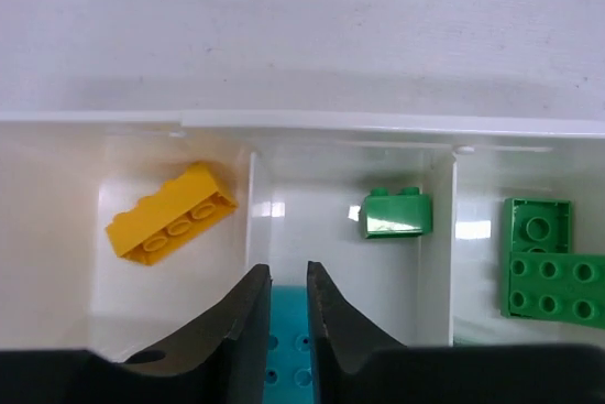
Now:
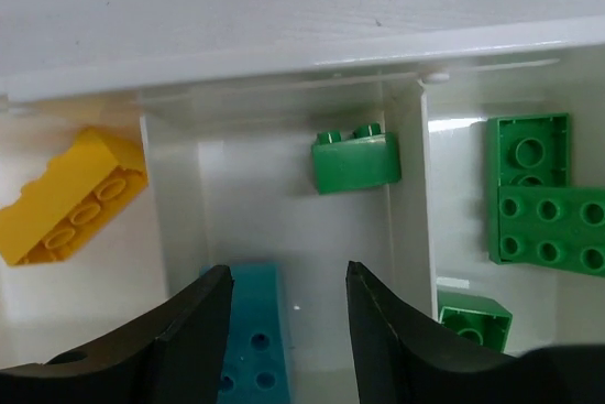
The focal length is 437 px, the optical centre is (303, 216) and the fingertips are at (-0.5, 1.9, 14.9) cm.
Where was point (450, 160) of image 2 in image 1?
[473, 230]
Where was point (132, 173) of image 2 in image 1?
[221, 201]
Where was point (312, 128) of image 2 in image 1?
[366, 188]
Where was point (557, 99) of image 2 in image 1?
[562, 190]
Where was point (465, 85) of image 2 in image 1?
[488, 166]
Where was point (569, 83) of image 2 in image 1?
[572, 175]
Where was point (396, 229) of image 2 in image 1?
[424, 276]
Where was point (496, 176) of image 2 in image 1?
[509, 243]
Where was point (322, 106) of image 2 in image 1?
[377, 170]
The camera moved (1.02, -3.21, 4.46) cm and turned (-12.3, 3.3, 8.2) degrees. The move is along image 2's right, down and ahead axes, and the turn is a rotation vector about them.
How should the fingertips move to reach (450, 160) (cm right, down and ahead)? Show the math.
Same point in image 1: (473, 230)
Lens distortion: small
Without the rotation = (473, 230) rotated by (12.3, -3.3, -8.2) degrees = (442, 113)
Disparity in y = 113 - 160 = -47 px
Pixels from centre = 113 - 216 = -103 px
Depth = (focal length × move down - pixels from centre × move ahead) / disparity = (437 × (-3.21) - (-103) × 4.46) / (-47) = (-1402.77 - (-459.38)) / (-47) = -943.39 / (-47) = 20.1 cm
Right of the camera = (x - centre x) × depth / focal length = (450 - 303) × 20.1 / 437 = 6.8 cm
Down from the camera = (y - centre y) × depth / focal length = (160 - 216) × 20.1 / 437 = -2.6 cm
Offset = (right, down, depth) - fingertips = (6.8, -2.6, 20.1) - (-0.5, 1.9, 14.9) = (7.3, -4.5, 5.2) cm
Would closing now pinch that exact spot? no
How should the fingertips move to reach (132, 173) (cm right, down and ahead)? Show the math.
Same point in image 1: (221, 201)
Lens distortion: small
Without the rotation = (221, 201) rotated by (12.3, -3.3, -8.2) degrees = (184, 119)
Disparity in y = 119 - 173 = -54 px
Pixels from centre = 119 - 216 = -97 px
Depth = (focal length × move down - pixels from centre × move ahead) / disparity = (437 × (-3.21) - (-97) × 4.46) / (-54) = (-1402.77 - (-432.62)) / (-54) = -970.15 / (-54) = 18.0 cm
Right of the camera = (x - centre x) × depth / focal length = (132 - 303) × 18.0 / 437 = -7.0 cm
Down from the camera = (y - centre y) × depth / focal length = (173 - 216) × 18.0 / 437 = -1.8 cm
Offset = (right, down, depth) - fingertips = (-7.0, -1.8, 18.0) - (-0.5, 1.9, 14.9) = (-6.5, -3.7, 3.1) cm
Would closing now pinch that exact spot? no
